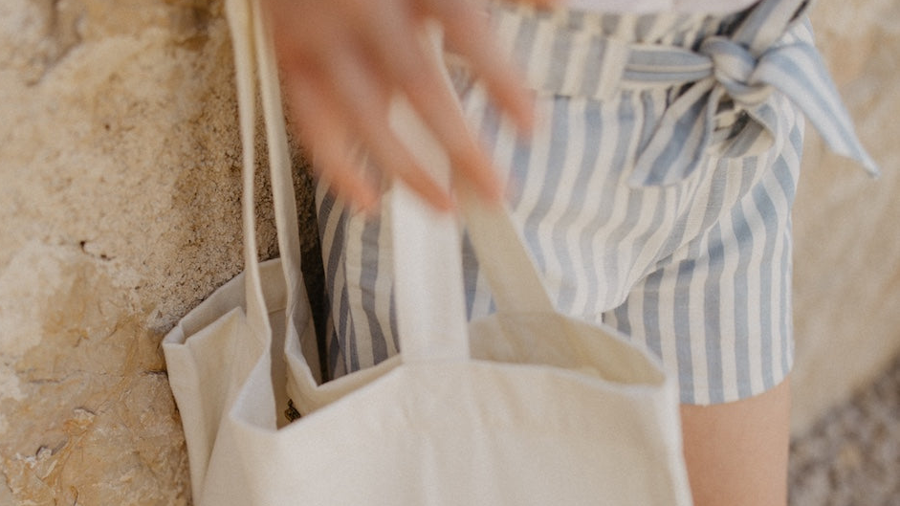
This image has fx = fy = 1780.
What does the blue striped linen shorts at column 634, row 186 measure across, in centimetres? Probably around 26.3 cm.
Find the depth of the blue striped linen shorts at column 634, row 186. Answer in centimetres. 84.2 cm, roughly.
